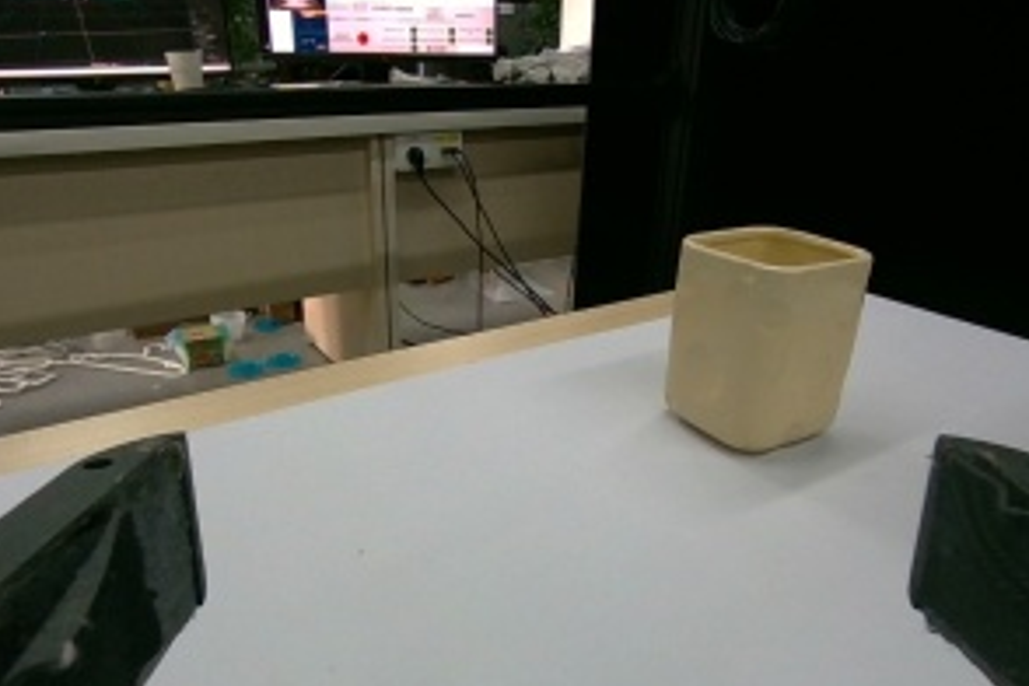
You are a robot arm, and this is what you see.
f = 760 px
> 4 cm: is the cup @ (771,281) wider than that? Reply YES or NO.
YES
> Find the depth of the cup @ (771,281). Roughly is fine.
38 cm
